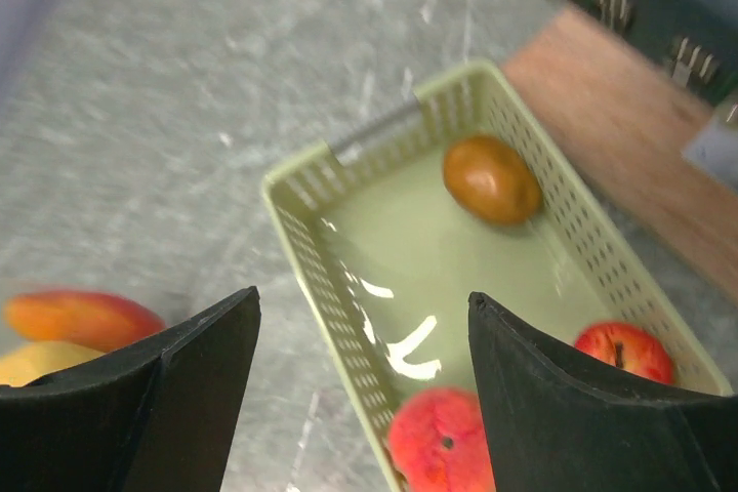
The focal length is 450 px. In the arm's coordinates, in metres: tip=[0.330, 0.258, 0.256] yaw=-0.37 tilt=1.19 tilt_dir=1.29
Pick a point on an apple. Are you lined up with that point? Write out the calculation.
Apple: at (613, 340)
Going straight down, the gripper lands at: (437, 352)
Offset right in the image ≈ 0.123 m
Offset up in the image ≈ 0.001 m
Image right, in the arm's axes = (cos(yaw), sin(yaw)) = (cos(-0.37), sin(-0.37)) = (0.932, -0.362)
Image up, in the arm's axes = (-sin(yaw), cos(yaw)) = (0.362, 0.932)
Move = offset right * image right + offset up * image up = 0.123 * (0.932, -0.362) + 0.001 * (0.362, 0.932) = (0.115, -0.044) m
Target = tip + move = (0.330, 0.258) + (0.115, -0.044) = (0.445, 0.214) m
Length of the move = sqrt(0.115^2 + (-0.044)^2) = 0.123 m
Lined up (within 0.02 m)? 0.123 >= 0.02, so no
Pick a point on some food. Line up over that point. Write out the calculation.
Food: at (492, 183)
Going straight down, the gripper lands at: (437, 352)
Offset right in the image ≈ 0.053 m
Offset up in the image ≈ 0.123 m
Image right, in the arm's axes = (cos(yaw), sin(yaw)) = (cos(-0.37), sin(-0.37)) = (0.932, -0.362)
Image up, in the arm's axes = (-sin(yaw), cos(yaw)) = (0.362, 0.932)
Move = offset right * image right + offset up * image up = 0.053 * (0.932, -0.362) + 0.123 * (0.362, 0.932) = (0.094, 0.095) m
Target = tip + move = (0.330, 0.258) + (0.094, 0.095) = (0.424, 0.353) m
Length of the move = sqrt(0.094^2 + 0.095^2) = 0.134 m
Lined up already (within 0.02 m)? 0.134 >= 0.02, so no
